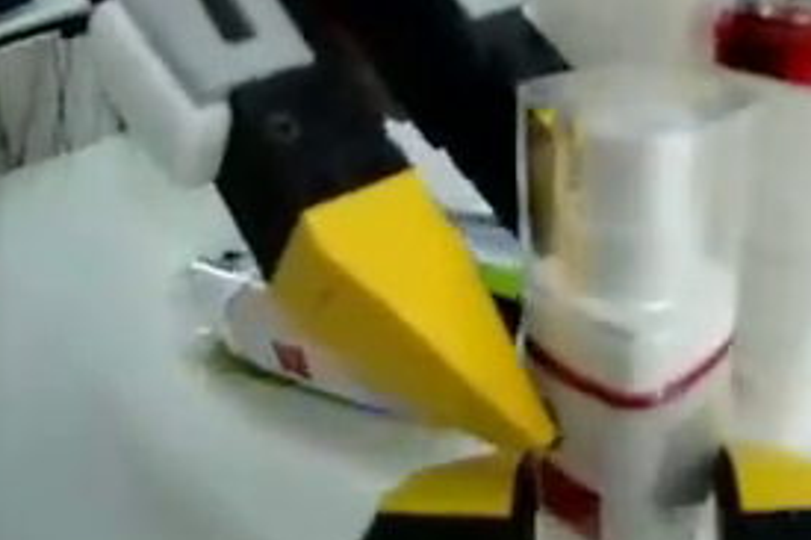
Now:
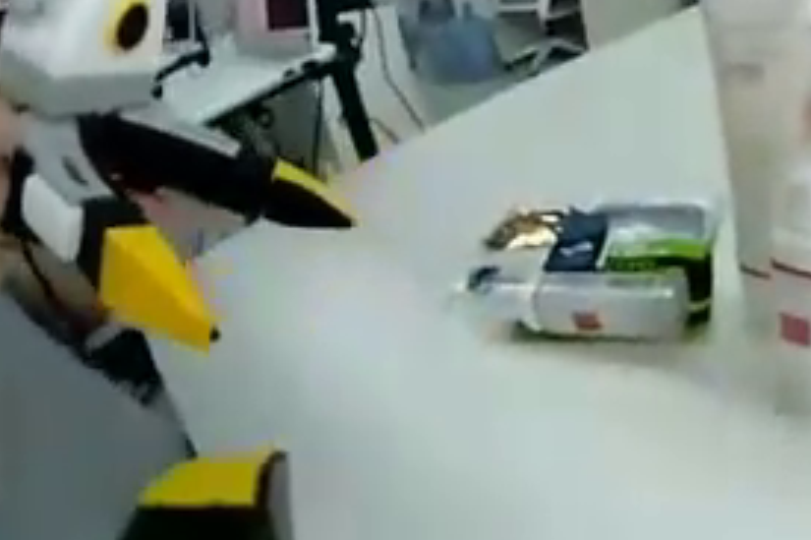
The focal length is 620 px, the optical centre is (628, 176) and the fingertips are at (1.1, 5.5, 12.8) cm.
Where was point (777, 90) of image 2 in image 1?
out of view
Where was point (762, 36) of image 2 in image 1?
out of view
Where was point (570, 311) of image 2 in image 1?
[270, 336]
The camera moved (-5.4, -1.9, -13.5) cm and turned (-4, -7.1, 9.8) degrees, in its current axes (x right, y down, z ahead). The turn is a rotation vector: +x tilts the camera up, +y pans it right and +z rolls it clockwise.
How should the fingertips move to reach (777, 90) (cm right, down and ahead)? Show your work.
Match in image 1: out of view, so can't triangulate
Depth ≈ 26.7 cm
Right of the camera ≈ 6.6 cm
Down from the camera ≈ -3.8 cm
From the fingertips = (right, down, depth) − fingertips = (6.6, -3.8, 26.7) − (1.1, 5.5, 12.8) = (5.5, -9.3, 13.9) cm
Between the fingers? no
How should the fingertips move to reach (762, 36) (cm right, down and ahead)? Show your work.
Match in image 1: out of view, so can't triangulate
Depth ≈ 26.1 cm
Right of the camera ≈ 5.8 cm
Down from the camera ≈ -6.1 cm
From the fingertips = (right, down, depth) − fingertips = (5.8, -6.1, 26.1) − (1.1, 5.5, 12.8) = (4.7, -11.6, 13.3) cm
Between the fingers? no
